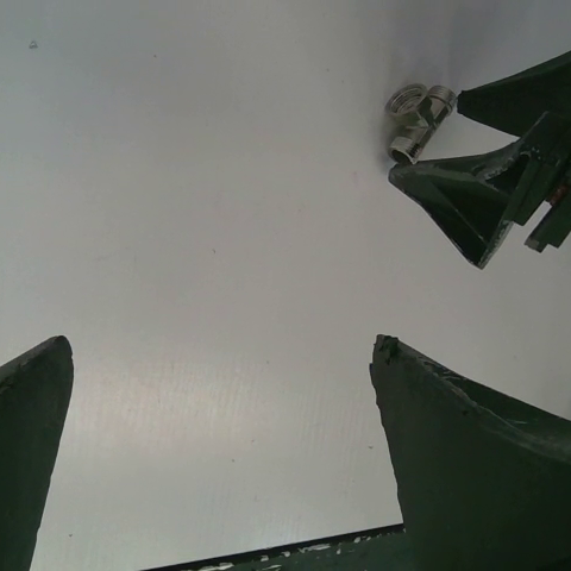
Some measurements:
<question>For the metal fitting seen at (419,107), what's the left/right correction for the gripper, in mm? Roughly is fine.</question>
<answer>right by 122 mm</answer>
<question>how far is the metal fitting seen at (419,107) in front of gripper along the direction its pointing
Report lengths in mm. Roughly is fine.</question>
<answer>around 207 mm</answer>
